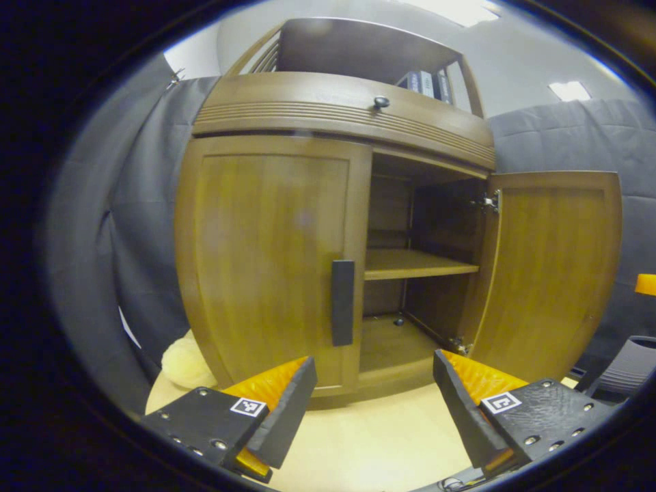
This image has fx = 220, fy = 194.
- From the viewpoint of this shot, is the point at (417, 256) under 40 cm away? Yes or no?
- no
- Along the viewing direction, how far away is the shoe cabinet at (337, 124)?
- 29.3 cm
- For the log: distance between the shoe cabinet at (337, 124) and the point at (385, 161)?
- 14.6 cm
- Which is more close to camera, the point at (192, 270) or the point at (454, 227)?
- the point at (192, 270)
- From where this photo was taken, how far away is the point at (286, 307)?
- 32.8 cm
